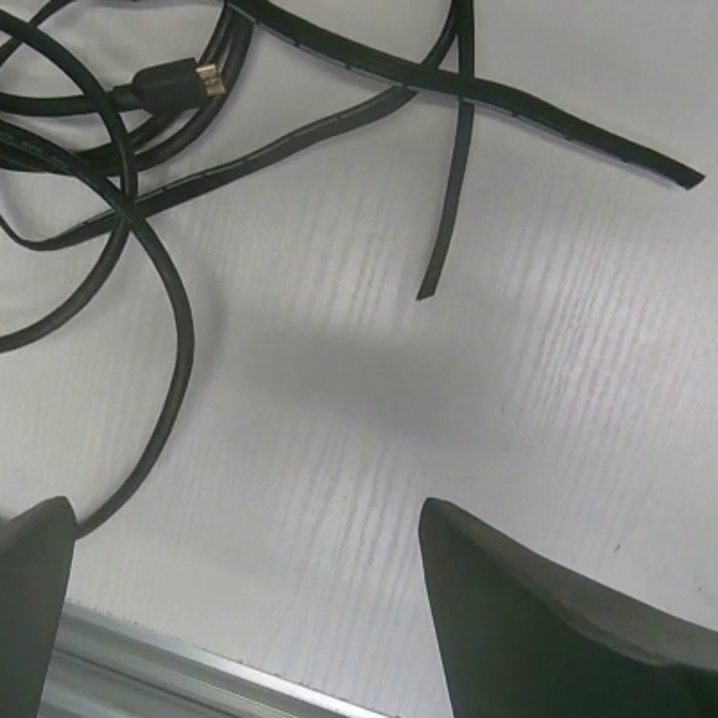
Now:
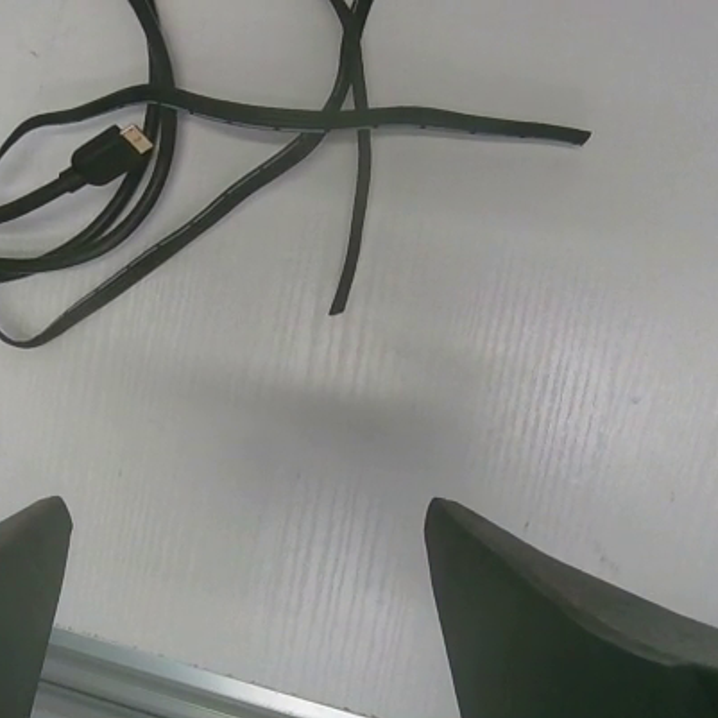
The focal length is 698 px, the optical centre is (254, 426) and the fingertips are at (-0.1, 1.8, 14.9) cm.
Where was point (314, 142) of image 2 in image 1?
[403, 99]
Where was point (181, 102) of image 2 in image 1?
[261, 16]
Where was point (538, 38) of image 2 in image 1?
out of view
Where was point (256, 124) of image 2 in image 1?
[343, 61]
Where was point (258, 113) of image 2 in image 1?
[348, 49]
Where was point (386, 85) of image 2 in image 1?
[495, 48]
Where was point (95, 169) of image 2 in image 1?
[158, 99]
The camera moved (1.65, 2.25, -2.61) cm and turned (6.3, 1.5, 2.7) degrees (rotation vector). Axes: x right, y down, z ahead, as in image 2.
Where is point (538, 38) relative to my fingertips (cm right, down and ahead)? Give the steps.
Match in image 1: out of view, so can't triangulate
Estimated depth ≈ 23.2 cm
Right of the camera = (x - centre x) × depth / focal length = (538 - 254) × 23.2 / 698 = 9.4 cm
Down from the camera = (y - centre y) × depth / focal length = (38 - 426) × 23.2 / 698 = -12.9 cm
Offset = (right, down, depth) - fingertips = (9.4, -12.9, 23.2) - (-0.1, 1.8, 14.9) = (9.5, -14.7, 8.3) cm
Is that point where the fingertips would close? no
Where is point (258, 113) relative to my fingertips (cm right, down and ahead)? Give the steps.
Match in image 1: (348, 49)
Lens distortion: small
Without the rotation = (348, 49) rotated by (-6.3, -1.5, -2.7) degrees = (310, 140)
Parallax in x = 310 - 258 = 52 px
Pixels from centre = 310 - 254 = 56 px
Depth = (focal length × move right - pixels from centre × move ahead) / parallax = (698 × 1.65 - 56 × (-2.61)) / 52 = (1151.7 - (-146.16)) / 52 = 1297.86 / 52 = 25.0 cm
Right of the camera = (x - centre x) × depth / focal length = (258 - 254) × 25.0 / 698 = 0.1 cm
Down from the camera = (y - centre y) × depth / focal length = (113 - 426) × 25.0 / 698 = -11.2 cm
Offset = (right, down, depth) - fingertips = (0.1, -11.2, 25.0) - (-0.1, 1.8, 14.9) = (0.2, -13.0, 10.1) cm
Is that point where the fingertips would close? no
